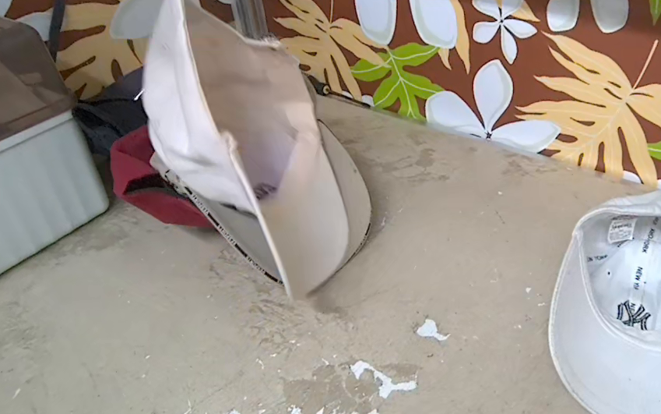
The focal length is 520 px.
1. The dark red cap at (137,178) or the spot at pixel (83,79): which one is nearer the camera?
The dark red cap at (137,178)
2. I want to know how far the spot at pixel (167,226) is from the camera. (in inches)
27.0 inches
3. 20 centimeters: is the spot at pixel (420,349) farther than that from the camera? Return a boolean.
True
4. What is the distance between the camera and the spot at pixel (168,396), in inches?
19.3 inches
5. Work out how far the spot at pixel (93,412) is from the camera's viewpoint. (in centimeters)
49.4 centimeters
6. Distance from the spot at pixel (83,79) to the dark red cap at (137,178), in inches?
13.7 inches
